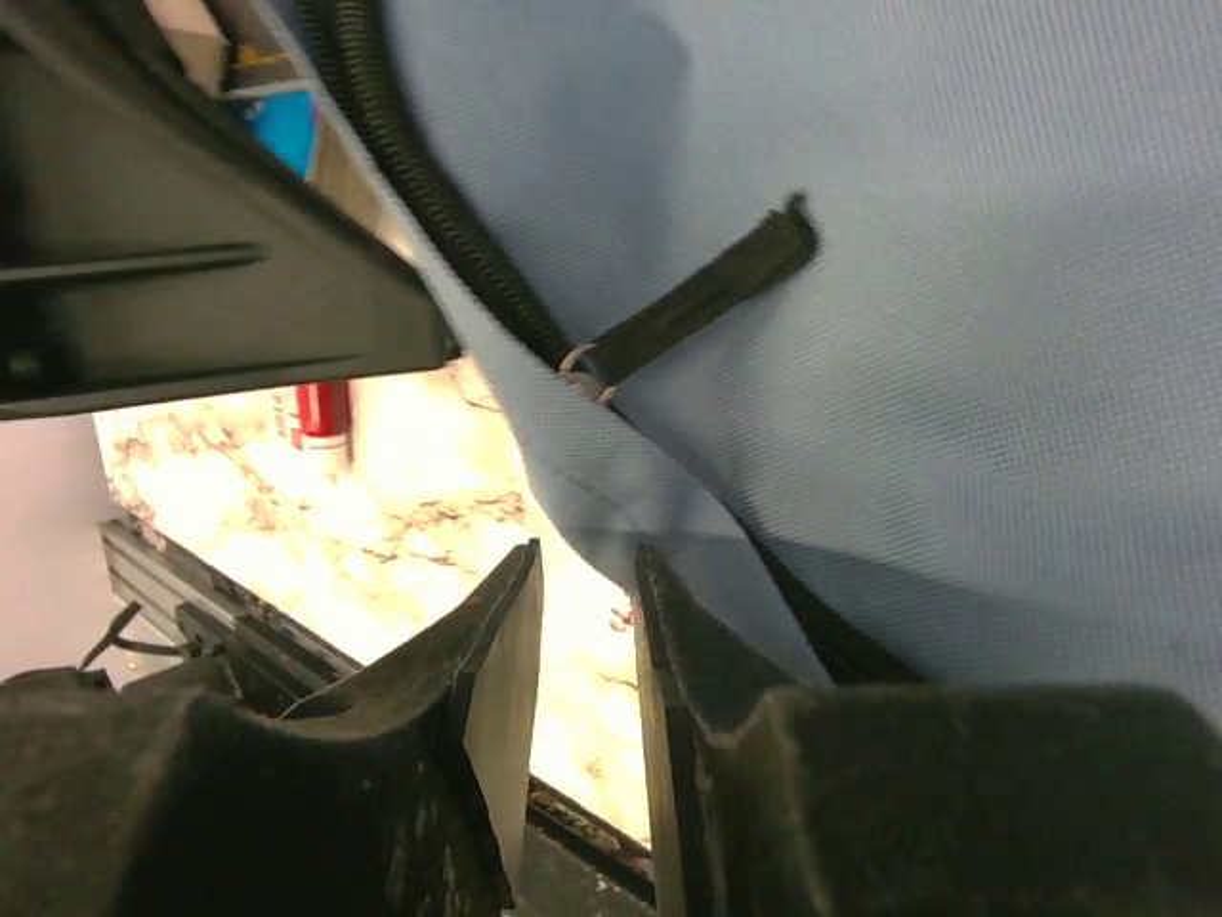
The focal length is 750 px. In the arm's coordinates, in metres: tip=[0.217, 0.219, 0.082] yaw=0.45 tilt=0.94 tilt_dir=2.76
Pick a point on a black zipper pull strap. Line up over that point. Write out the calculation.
Black zipper pull strap: pixel (783, 243)
Where the gripper would land: (644, 540)
Error right in the image ≈ 0.026 m
Error up in the image ≈ 0.061 m
Image right, in the arm's axes = (cos(yaw), sin(yaw)) = (cos(0.45), sin(0.45)) = (0.900, 0.435)
Image up, in the arm's axes = (-sin(yaw), cos(yaw)) = (-0.435, 0.900)
Move = error right · image right + error up · image up = 0.026 · (0.900, 0.435) + 0.061 · (-0.435, 0.900) = (-0.003, 0.066) m
Goal = tip + move = (0.217, 0.219) + (-0.003, 0.066) = (0.214, 0.285) m
Length of the move = √((-0.003)² + 0.066²) = 0.066 m
Lined up before the move (within 0.02 m)? 0.066 ≥ 0.02, so no
